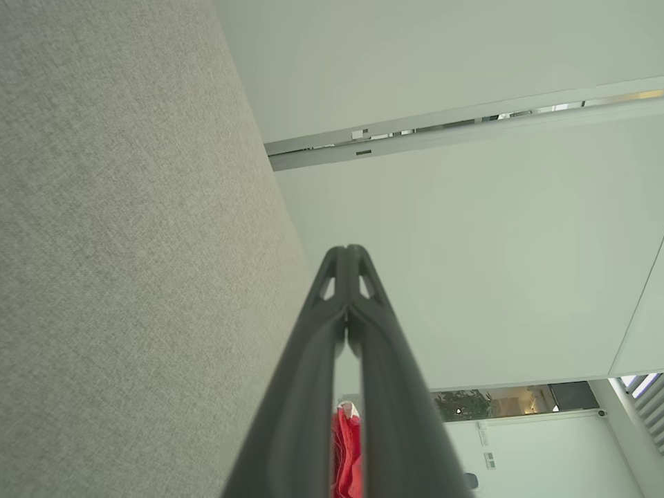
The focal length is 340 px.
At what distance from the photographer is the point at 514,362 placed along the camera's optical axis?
114.9 centimetres

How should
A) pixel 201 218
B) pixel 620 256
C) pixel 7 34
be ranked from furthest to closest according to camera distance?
pixel 620 256
pixel 201 218
pixel 7 34

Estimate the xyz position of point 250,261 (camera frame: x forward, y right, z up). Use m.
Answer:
(0.341, -0.082, -0.013)

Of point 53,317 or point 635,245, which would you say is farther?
point 635,245

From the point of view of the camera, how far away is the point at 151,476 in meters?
0.200

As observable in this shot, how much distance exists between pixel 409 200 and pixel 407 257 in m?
0.178

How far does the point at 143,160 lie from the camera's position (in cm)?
20.8

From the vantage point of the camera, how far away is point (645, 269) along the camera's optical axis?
2.842ft

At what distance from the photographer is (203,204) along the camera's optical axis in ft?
0.883

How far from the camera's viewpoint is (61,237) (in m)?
0.155

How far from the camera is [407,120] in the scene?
2.326 feet

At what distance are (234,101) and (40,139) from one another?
0.240 meters

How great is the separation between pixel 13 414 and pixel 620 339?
55.02 inches

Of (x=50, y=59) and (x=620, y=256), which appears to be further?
(x=620, y=256)

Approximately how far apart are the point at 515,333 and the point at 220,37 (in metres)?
1.104

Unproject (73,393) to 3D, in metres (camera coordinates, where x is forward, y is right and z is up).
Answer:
(0.157, -0.123, -0.069)

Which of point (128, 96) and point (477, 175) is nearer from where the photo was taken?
point (128, 96)

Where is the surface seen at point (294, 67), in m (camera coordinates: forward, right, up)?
(0.658, -0.074, 0.363)

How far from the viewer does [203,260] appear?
0.859 ft

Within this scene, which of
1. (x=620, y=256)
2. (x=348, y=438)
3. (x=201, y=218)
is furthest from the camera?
(x=620, y=256)

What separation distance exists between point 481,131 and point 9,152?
0.752 m

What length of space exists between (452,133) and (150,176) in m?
0.656

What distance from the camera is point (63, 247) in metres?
0.156
